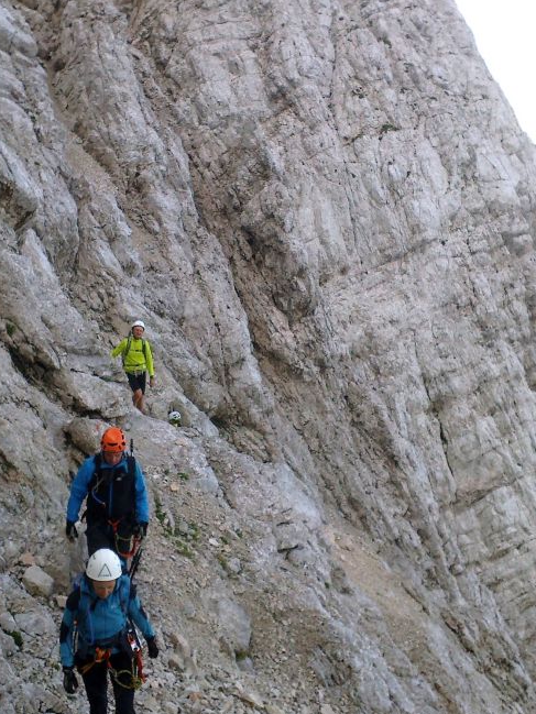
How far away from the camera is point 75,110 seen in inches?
763

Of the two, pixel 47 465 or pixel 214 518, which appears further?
pixel 214 518

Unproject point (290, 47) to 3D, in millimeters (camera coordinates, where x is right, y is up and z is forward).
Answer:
(727, 10109, 22652)

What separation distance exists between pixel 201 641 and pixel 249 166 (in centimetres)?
1418

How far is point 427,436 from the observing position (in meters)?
20.2

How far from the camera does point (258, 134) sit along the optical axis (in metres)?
20.9

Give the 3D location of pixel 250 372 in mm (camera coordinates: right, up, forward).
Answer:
(-436, -360, 17573)

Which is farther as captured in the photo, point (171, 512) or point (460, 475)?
point (460, 475)

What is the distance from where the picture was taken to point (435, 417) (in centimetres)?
2056

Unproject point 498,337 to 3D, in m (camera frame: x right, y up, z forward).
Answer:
(6.91, 0.62, 21.74)

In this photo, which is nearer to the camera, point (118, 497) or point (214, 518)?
point (118, 497)

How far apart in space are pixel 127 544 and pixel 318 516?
7589 mm

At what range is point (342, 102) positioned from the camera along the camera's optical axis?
23088 mm

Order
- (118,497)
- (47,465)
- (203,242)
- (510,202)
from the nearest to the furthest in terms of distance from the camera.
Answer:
1. (118,497)
2. (47,465)
3. (203,242)
4. (510,202)

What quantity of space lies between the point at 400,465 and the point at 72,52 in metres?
14.9

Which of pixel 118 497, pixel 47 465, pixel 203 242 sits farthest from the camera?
pixel 203 242

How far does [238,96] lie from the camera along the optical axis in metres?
21.7

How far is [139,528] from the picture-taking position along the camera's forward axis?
7918 mm

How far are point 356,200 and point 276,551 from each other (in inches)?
487

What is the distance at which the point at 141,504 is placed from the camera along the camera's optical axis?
25.8 feet

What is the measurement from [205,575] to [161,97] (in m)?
15.6

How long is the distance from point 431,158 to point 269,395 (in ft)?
33.3

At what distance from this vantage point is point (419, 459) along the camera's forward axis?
19722mm
